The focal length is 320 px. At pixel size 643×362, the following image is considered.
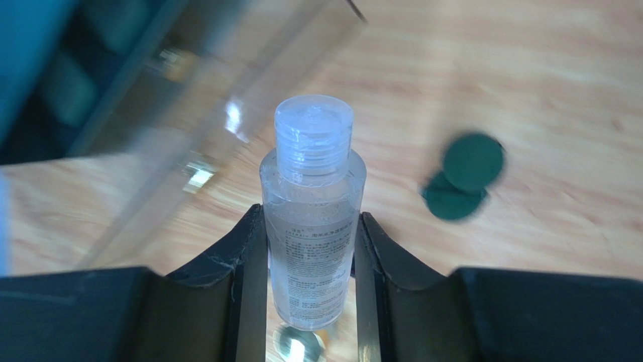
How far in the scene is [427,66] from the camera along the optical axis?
0.296 m

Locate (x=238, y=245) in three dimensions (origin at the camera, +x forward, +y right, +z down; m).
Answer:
(0.099, -0.024, 0.020)

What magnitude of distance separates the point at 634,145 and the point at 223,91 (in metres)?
0.387

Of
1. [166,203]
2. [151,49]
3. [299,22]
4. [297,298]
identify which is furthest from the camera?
[166,203]

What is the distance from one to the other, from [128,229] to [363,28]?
420 millimetres

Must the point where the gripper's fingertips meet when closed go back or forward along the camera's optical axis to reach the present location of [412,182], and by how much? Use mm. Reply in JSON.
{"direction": "forward", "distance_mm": 167}

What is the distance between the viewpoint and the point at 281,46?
34.2 cm

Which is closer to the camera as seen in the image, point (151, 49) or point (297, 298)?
point (297, 298)

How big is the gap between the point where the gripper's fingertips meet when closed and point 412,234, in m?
0.203

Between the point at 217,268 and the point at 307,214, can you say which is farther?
the point at 307,214

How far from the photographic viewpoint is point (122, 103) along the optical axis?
0.429 meters

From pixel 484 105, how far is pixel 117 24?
350 millimetres

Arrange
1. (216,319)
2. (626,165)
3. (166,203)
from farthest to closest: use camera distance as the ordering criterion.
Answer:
(166,203) → (626,165) → (216,319)

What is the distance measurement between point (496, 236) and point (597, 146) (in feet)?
0.351

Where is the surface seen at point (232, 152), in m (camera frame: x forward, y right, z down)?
(0.385, -0.100, -0.033)

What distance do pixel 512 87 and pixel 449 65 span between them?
5.5cm

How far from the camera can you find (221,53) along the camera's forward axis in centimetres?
36.9

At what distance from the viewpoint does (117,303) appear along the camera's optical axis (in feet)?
0.121

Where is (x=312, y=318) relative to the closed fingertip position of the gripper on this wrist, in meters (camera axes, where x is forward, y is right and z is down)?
(0.003, -0.002, 0.048)

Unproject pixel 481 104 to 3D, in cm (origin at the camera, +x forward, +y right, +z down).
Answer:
(28.5, 14.5, -6.6)

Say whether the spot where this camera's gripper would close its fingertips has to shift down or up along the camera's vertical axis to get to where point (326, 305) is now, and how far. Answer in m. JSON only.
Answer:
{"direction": "down", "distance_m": 0.041}

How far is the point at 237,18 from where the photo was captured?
1.164 feet

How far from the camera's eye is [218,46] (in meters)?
0.369

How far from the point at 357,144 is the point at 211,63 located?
0.198 m

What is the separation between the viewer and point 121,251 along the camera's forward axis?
48.3 cm

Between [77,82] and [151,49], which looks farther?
[77,82]

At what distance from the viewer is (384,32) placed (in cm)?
30.4
